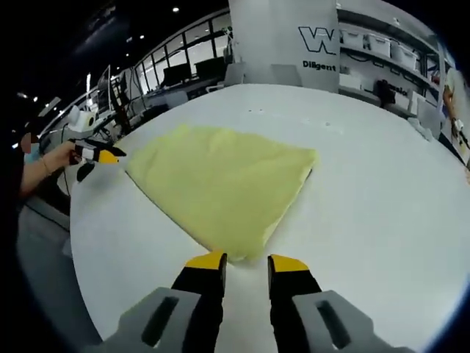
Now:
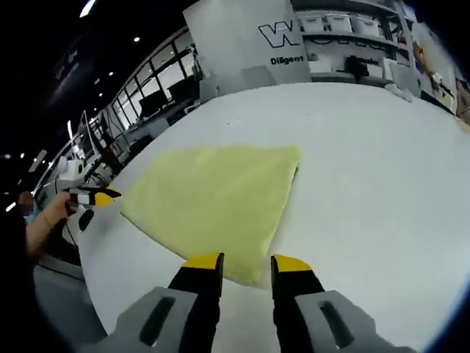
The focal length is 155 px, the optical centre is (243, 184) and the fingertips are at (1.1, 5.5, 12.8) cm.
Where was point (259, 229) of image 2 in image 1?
[263, 219]
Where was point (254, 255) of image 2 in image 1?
[255, 242]
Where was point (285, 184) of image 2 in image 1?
[296, 183]
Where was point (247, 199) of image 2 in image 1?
[257, 187]
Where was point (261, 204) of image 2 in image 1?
[271, 195]
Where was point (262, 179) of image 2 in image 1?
[276, 171]
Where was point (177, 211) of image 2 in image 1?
[184, 181]
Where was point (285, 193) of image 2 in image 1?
[294, 192]
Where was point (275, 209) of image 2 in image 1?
[281, 205]
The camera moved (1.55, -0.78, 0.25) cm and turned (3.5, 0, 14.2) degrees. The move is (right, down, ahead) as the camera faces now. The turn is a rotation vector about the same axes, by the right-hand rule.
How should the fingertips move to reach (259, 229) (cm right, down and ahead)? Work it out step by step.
Match in image 1: (263, 219)
Lens distortion: small
Corrected for the turn = (263, 219) rotated by (-3.5, 0, -14.2) degrees = (273, 223)
Disparity in x = 273 − 259 = 14 px
Pixels from centre = 273 − 243 = 30 px
Depth = (focal length × move right − pixels from centre × move ahead) ÷ disparity = (155 × 1.55 − 30 × 0.25) ÷ 14 = (240.25 − 7.5) ÷ 14 = 232.75 ÷ 14 = 16.6 cm
Right of the camera = (x − centre x) × depth ÷ focal length = (259 − 243) × 16.6 ÷ 155 = 1.7 cm
Down from the camera = (y − centre y) × depth ÷ focal length = (229 − 184) × 16.6 ÷ 155 = 4.8 cm
Offset = (right, down, depth) − fingertips = (1.7, 4.8, 16.6) − (1.1, 5.5, 12.8) = (0.6, -0.7, 3.8) cm
Is that point where the fingertips would close? no
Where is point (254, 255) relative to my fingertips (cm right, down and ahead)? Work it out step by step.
Match in image 1: (255, 242)
Lens distortion: small
Corrected for the turn = (255, 242) rotated by (-3.5, 0, -14.2) degrees = (271, 248)
Disparity in x = 271 − 254 = 17 px
Pixels from centre = 271 − 243 = 28 px
Depth = (focal length × move right − pixels from centre × move ahead) ÷ disparity = (155 × 1.55 − 28 × 0.25) ÷ 17 = (240.25 − 7) ÷ 17 = 233.25 ÷ 17 = 13.7 cm
Right of the camera ≈ 1.1 cm
Down from the camera ≈ 6.8 cm
Offset = (right, down, depth) − fingertips = (1.1, 6.8, 13.7) − (1.1, 5.5, 12.8) = (0.0, 1.3, 0.9) cm
Is that point where the fingertips would close? maybe
